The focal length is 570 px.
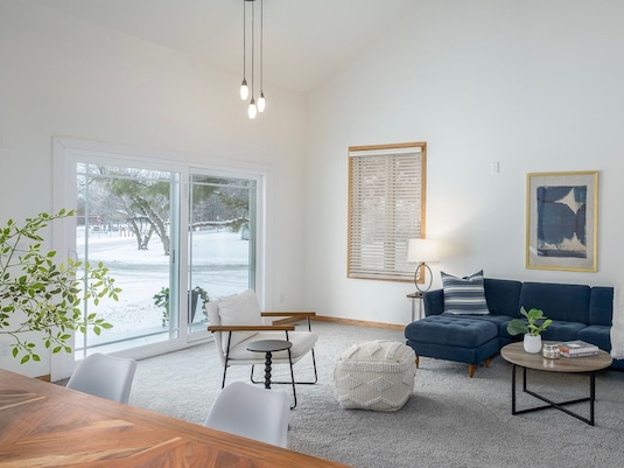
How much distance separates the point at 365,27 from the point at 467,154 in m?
2.02

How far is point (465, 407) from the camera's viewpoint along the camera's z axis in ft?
14.0

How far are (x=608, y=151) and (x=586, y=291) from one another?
150 centimetres

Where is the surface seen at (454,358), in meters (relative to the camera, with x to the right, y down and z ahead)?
(1.29, 1.13, 5.15)

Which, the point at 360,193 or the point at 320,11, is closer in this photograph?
the point at 320,11

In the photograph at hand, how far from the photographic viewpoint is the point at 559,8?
6229 millimetres

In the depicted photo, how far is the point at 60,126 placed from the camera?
16.5 ft

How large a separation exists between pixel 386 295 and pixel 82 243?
3.82 meters

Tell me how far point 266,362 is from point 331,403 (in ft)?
2.14

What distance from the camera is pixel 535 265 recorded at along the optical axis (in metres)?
6.37

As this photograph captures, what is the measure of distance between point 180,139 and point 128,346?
2204mm

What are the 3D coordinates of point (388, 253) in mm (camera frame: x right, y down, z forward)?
(1001, 258, 7420)

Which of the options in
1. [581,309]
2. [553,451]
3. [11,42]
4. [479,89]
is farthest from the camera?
[479,89]

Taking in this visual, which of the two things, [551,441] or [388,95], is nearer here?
[551,441]

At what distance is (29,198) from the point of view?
4815mm

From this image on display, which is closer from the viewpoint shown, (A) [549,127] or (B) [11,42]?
(B) [11,42]

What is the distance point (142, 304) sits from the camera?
592 centimetres

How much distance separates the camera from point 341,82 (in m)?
7.77

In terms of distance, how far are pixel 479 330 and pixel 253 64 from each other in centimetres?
400

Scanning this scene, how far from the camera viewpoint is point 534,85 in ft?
20.9

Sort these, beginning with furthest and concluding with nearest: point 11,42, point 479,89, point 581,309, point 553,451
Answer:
point 479,89 > point 581,309 > point 11,42 > point 553,451

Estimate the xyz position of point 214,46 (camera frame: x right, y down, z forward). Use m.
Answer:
(-1.05, -2.02, 6.24)

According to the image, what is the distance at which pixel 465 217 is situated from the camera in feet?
22.5
